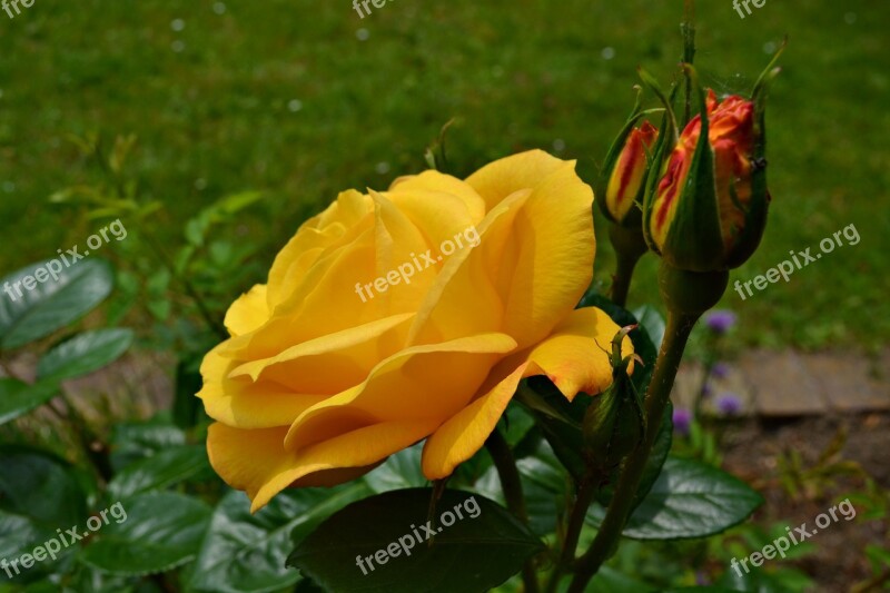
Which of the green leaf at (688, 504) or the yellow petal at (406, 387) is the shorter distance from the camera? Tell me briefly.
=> That would be the yellow petal.
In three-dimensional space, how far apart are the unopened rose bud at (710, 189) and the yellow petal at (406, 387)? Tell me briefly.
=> They're about 7.9 cm apart.
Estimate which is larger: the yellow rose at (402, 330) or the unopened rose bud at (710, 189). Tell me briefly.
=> The yellow rose is bigger.
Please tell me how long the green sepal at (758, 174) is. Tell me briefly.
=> Probably 4.5 cm.
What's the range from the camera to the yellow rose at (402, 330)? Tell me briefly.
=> Maybe 29.3 cm.
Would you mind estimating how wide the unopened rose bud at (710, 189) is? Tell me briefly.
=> Somewhere near 2.4 cm.
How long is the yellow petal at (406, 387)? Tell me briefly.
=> Maybe 5.4 cm.
